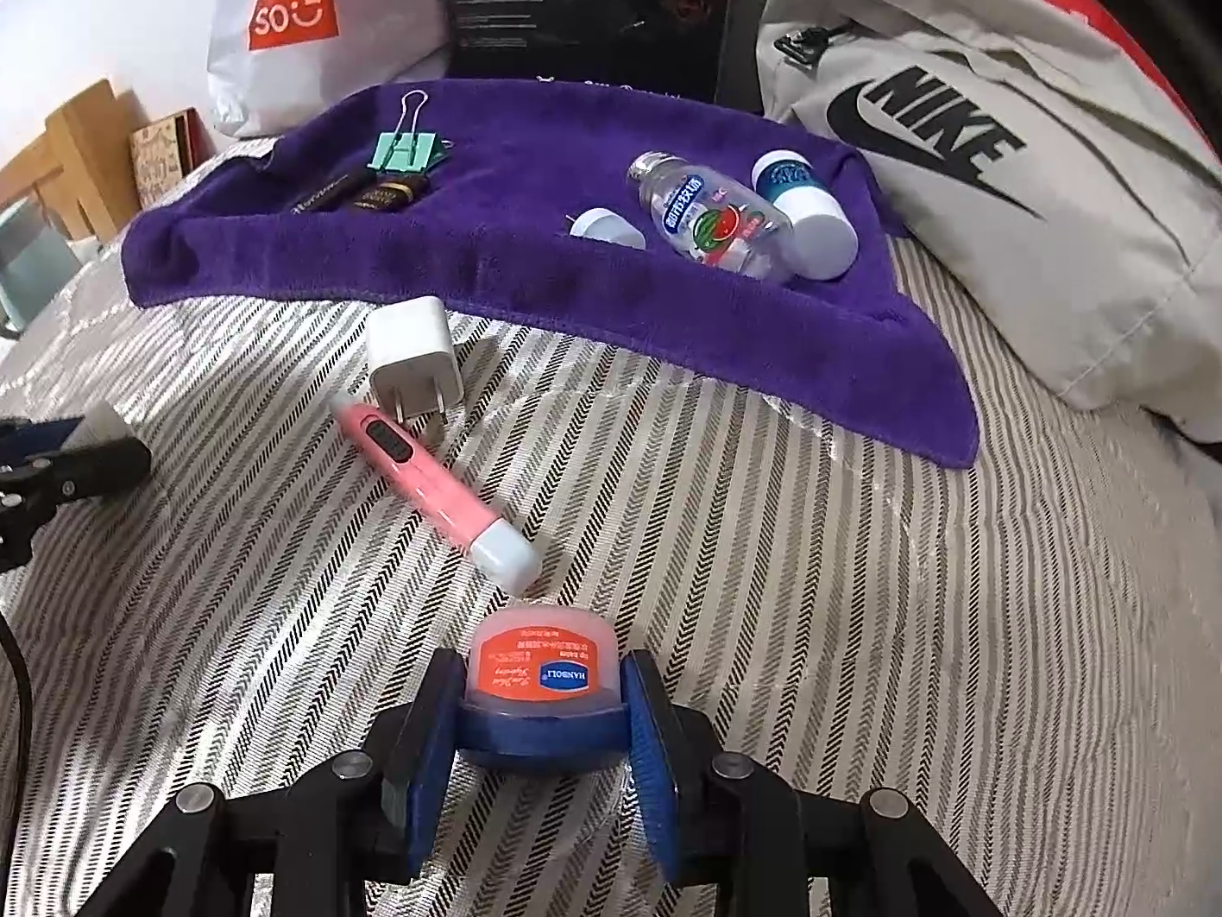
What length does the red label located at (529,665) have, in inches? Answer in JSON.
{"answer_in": 1.0}
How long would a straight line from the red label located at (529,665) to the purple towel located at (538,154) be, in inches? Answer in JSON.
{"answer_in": 11.1}
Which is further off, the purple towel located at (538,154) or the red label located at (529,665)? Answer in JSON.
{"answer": "purple towel"}
